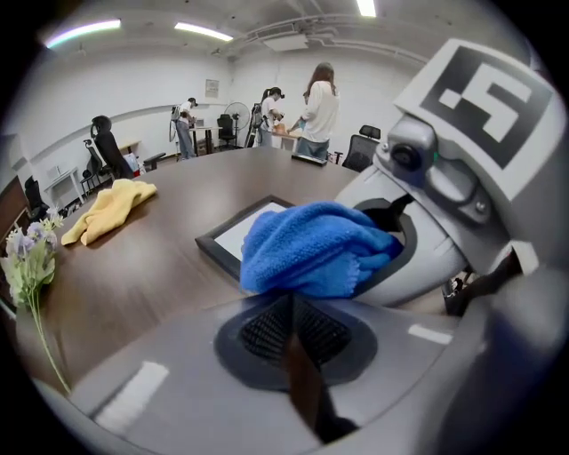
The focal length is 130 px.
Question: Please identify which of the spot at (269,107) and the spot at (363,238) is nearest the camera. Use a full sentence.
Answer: Comparing the spot at (269,107) with the spot at (363,238), the nearer to the camera is the spot at (363,238).

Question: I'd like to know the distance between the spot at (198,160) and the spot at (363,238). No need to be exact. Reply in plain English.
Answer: Straight-line distance, the spot at (198,160) to the spot at (363,238): 58 cm.

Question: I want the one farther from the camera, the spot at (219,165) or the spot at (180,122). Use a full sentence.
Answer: Comparing how far the spot at (219,165) and the spot at (180,122) are from the camera, the farther is the spot at (180,122).

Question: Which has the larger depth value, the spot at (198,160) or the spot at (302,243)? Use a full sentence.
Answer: Of the spot at (198,160) and the spot at (302,243), the one farther from the camera is the spot at (198,160).

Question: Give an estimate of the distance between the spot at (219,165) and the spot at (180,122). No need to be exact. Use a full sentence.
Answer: Between the spot at (219,165) and the spot at (180,122), the distance is 300 cm.

